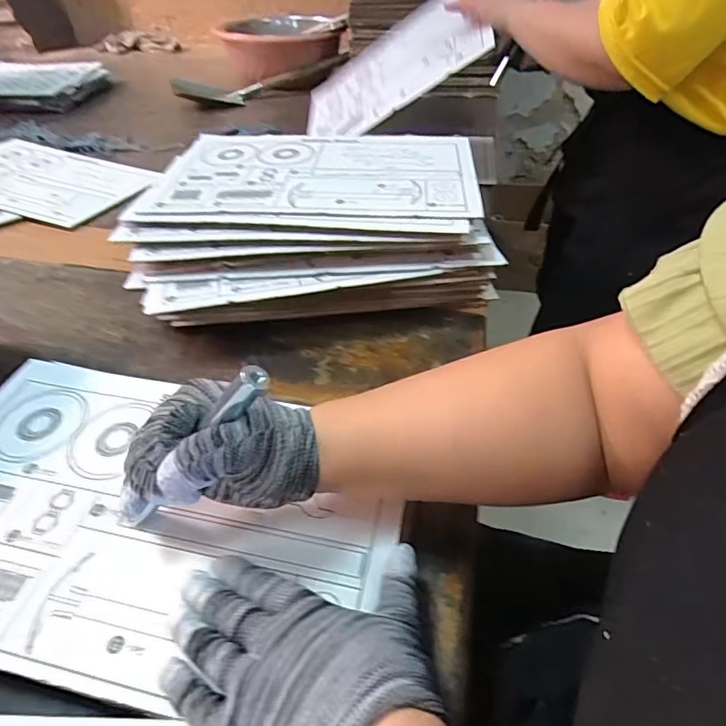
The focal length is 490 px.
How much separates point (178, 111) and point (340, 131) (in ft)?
2.03

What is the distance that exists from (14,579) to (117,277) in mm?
412

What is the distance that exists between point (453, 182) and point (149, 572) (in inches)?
19.11

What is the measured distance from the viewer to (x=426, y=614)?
1.093 feet

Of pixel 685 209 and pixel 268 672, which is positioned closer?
pixel 268 672

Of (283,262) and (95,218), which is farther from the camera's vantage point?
(95,218)

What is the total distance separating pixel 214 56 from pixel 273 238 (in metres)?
1.65

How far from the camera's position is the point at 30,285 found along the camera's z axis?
62.8cm

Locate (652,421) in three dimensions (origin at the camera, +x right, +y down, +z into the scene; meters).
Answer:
(0.156, 0.031, 0.267)

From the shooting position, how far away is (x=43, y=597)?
1.037ft

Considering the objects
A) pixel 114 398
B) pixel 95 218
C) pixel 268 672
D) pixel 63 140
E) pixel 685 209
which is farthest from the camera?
pixel 63 140

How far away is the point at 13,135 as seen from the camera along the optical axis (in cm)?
102.0

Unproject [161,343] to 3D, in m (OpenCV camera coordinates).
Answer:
(-0.220, -0.022, 0.539)

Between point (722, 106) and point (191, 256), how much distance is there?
25.97 inches

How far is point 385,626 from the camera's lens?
0.27m

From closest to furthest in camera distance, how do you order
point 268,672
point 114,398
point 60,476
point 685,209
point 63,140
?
point 268,672
point 60,476
point 114,398
point 685,209
point 63,140

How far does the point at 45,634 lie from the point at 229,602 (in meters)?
0.12

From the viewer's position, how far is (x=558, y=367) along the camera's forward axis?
0.982ft

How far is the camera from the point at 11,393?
1.439 ft

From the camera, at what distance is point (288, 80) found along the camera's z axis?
127.9cm

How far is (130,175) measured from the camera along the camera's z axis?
88.6cm

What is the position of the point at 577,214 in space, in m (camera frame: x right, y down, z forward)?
(0.341, -0.237, 0.779)

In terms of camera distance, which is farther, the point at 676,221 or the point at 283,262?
the point at 676,221
